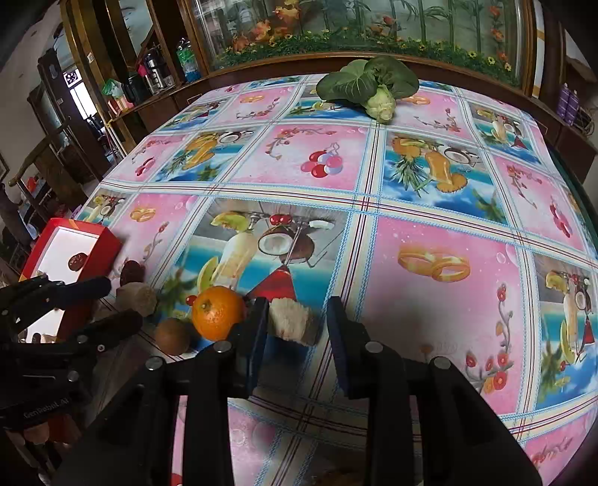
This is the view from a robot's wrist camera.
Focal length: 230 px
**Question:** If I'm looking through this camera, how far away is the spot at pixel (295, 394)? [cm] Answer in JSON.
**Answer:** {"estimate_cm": 10.3}

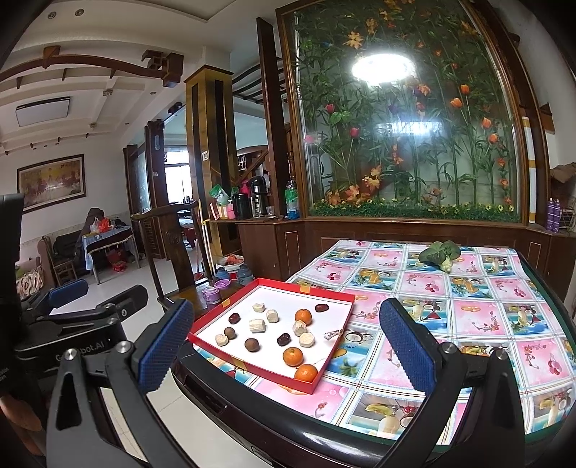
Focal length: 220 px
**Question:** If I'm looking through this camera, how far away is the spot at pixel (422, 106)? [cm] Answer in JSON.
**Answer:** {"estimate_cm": 111.9}

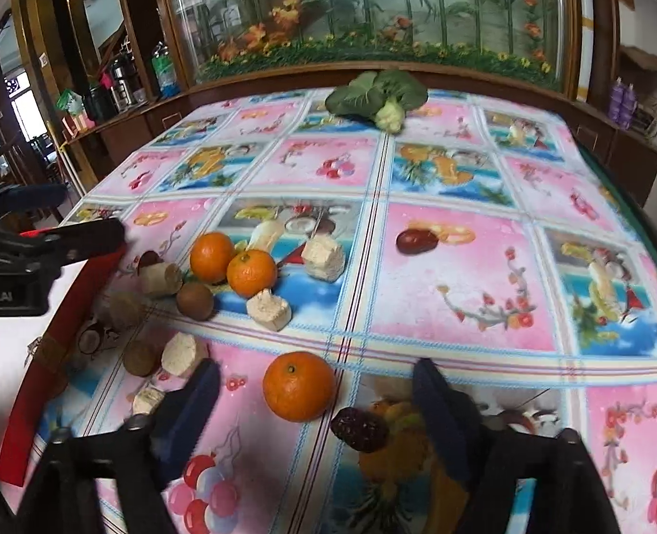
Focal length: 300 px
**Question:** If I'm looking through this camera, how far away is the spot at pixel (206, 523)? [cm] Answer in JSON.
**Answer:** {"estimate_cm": 9.2}

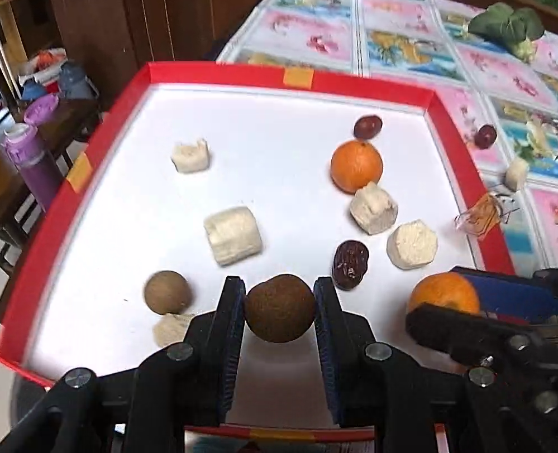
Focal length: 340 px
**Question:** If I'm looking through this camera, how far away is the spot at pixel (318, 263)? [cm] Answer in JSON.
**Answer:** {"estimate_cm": 18.7}

